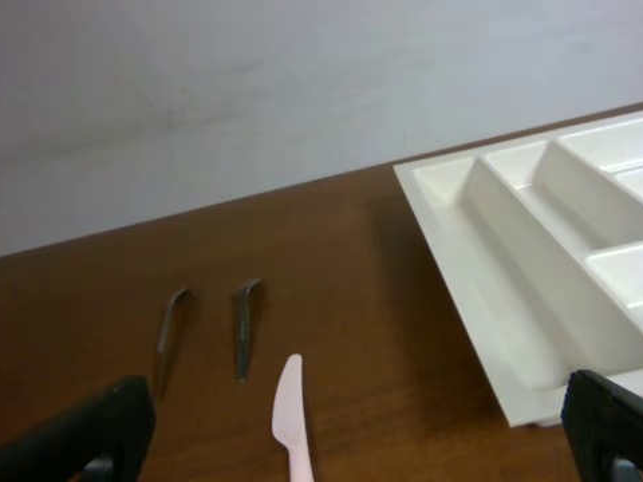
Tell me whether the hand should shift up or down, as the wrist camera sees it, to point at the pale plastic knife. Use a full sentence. To aim directly at the pale plastic knife, the end effector must shift, in its own camera frame, down.
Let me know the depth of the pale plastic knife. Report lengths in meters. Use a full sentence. The pale plastic knife lies at roughly 0.289 m from the camera.
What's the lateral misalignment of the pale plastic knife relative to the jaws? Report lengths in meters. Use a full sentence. Measured left/right from the fingertips, the pale plastic knife sits 0.049 m to the left.
